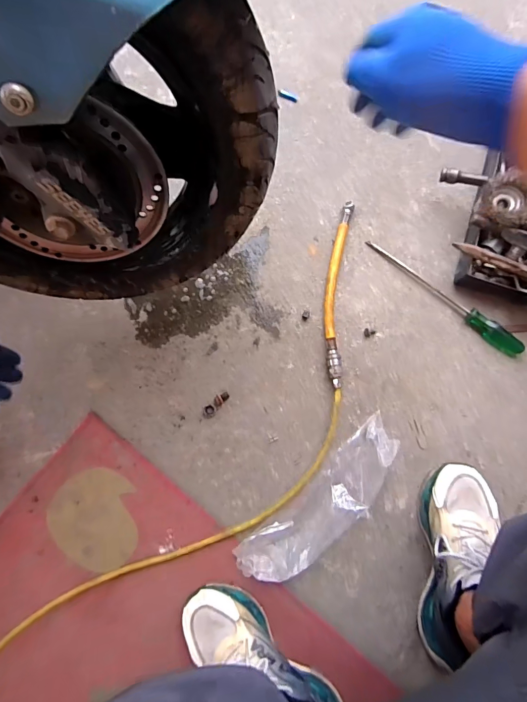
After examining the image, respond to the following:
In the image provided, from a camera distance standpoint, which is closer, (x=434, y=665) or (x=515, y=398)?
(x=434, y=665)

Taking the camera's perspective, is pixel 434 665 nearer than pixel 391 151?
Yes

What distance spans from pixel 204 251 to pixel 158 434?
302mm

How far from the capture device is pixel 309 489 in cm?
56.8

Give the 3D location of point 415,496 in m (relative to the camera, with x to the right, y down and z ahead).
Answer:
(0.226, 0.218, 0.573)

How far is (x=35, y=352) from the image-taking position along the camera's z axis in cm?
59.9

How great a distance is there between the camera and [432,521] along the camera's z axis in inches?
20.79

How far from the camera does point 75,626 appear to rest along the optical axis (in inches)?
20.55

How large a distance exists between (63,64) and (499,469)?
681 mm

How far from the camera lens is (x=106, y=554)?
55.0 centimetres

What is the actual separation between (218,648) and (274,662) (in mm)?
71

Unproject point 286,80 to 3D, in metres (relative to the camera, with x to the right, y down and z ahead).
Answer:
(0.040, -0.457, 0.649)

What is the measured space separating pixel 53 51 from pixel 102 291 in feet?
0.98

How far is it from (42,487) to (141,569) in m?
0.19

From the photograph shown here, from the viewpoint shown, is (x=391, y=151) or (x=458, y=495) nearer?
(x=458, y=495)

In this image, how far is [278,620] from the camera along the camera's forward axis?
0.53m

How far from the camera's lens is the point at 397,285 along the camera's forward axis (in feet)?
2.07

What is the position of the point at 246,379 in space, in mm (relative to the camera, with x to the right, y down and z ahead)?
(-26, 45, 602)

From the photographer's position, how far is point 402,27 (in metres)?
0.25

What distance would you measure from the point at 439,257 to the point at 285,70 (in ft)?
1.34

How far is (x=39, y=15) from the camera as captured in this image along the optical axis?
197mm

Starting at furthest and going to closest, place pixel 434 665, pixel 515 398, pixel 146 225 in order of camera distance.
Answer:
pixel 515 398
pixel 434 665
pixel 146 225

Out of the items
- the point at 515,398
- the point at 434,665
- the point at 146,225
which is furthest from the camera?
the point at 515,398
